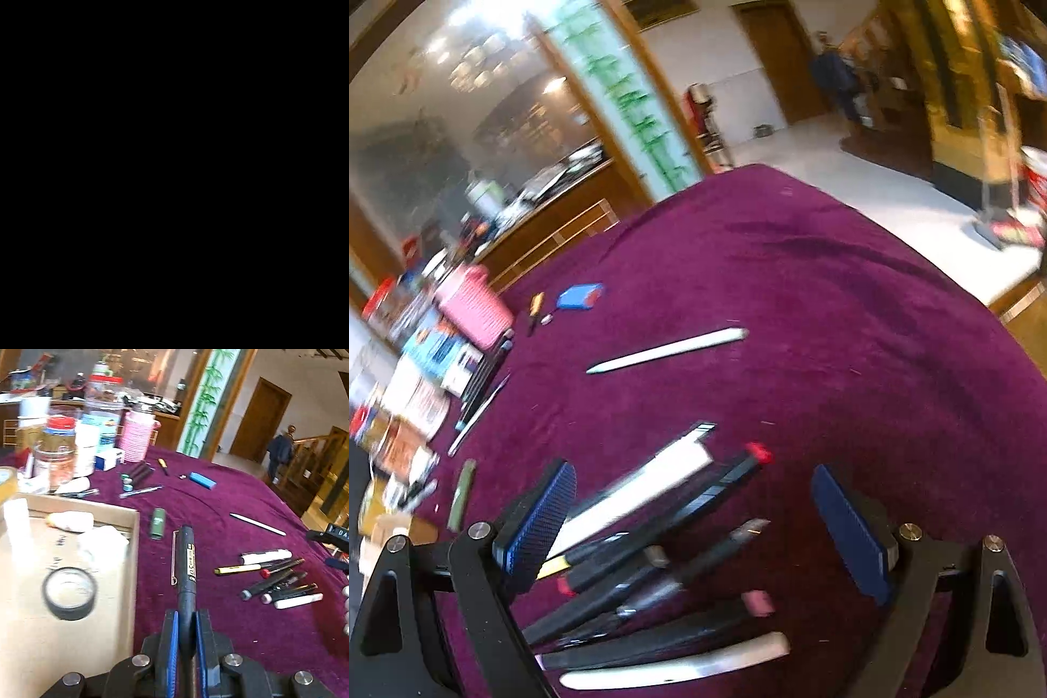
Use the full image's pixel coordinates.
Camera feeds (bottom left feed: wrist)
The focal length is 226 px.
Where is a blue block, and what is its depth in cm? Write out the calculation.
Position in the image: (201, 480)
Endpoints: (189, 474), (214, 487)
Size in pixels = √((214 − 189)² + (487 − 474)²) = 28 px
Actual size ≈ 7.7 cm
Distance = focal length × actual size ÷ size in pixels = 226 × 7.7 ÷ 28 = 62.1 cm
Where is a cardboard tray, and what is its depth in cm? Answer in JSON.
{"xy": [129, 587], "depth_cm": 21.2}
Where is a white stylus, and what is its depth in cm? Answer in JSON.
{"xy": [258, 523], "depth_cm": 51.4}
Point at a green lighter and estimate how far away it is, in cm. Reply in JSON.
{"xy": [158, 523], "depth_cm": 36.4}
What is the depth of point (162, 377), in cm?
107.4
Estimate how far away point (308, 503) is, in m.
2.74
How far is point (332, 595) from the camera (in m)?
0.39
